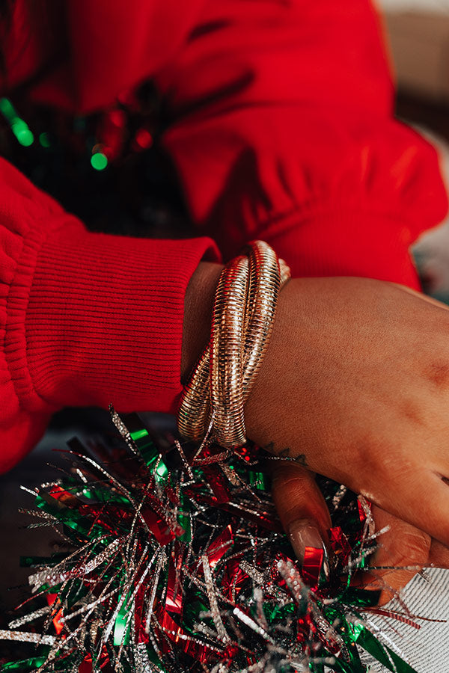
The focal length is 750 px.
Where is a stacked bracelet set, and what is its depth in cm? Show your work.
Location: (233, 347)
Opposite edges: (203, 438), (265, 244)
Size in the image = √((265 - 203)² + (438 - 244)²) = 204 px
Physical size ≈ 6.8 cm
Depth = focal length × physical size / size in the image = 750 × 6.8 / 204 = 25.0 cm
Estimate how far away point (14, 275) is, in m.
0.267
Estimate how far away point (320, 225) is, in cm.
32.2
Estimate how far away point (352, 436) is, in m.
0.243
